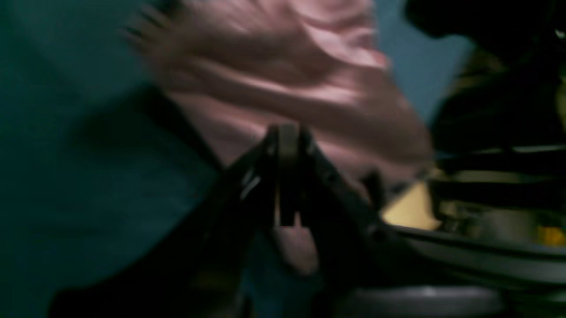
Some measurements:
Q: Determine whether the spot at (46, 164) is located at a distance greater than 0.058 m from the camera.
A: Yes
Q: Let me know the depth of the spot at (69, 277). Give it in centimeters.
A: About 13.9 cm
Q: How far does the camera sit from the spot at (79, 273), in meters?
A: About 0.142 m
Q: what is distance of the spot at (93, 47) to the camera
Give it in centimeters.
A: About 15.2 cm
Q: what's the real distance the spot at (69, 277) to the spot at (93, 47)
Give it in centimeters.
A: About 14.2 cm
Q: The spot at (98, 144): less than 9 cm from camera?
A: No
